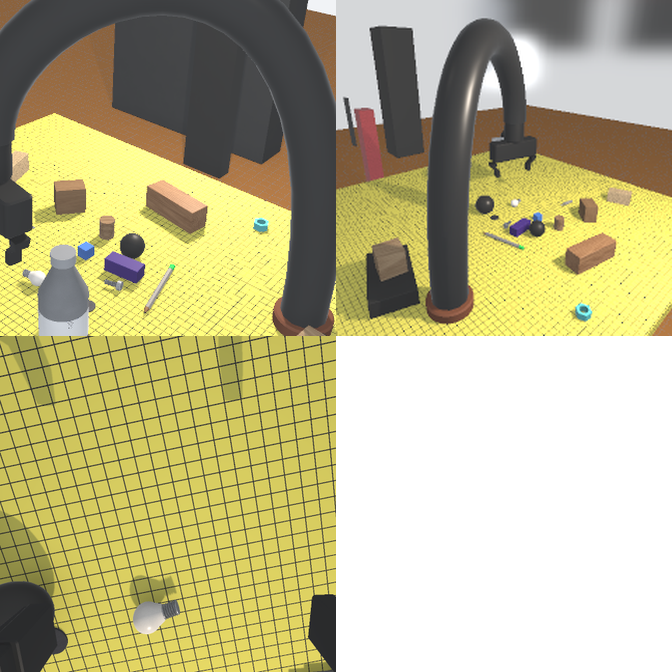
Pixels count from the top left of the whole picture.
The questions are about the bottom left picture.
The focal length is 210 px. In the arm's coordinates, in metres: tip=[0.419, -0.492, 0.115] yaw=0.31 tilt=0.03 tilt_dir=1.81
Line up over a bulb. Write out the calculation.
Bulb: pixel (153, 615)
Going straight down, the gripper lands at: (179, 545)
Offset right in the image ≈ -0.022 m
Offset up in the image ≈ -0.050 m
Image right, in the arm's axes = (cos(yaw), sin(yaw)) = (cos(0.31), sin(0.31)) = (0.952, 0.305)
Image up, in the arm's axes = (-sin(yaw), cos(yaw)) = (-0.305, 0.952)
Move = offset right × image right + offset up × image up = -0.022 × (0.952, 0.305) + (-0.050) × (-0.305, 0.952) = (-0.006, -0.054) m
Goal = tip + move = (0.419, -0.492) + (-0.006, -0.054) = (0.413, -0.546) m
Length of the move = √((-0.006)² + (-0.054)²) = 0.054 m
Already lined up (within 0.02 m)? 0.054 ≥ 0.02, so no
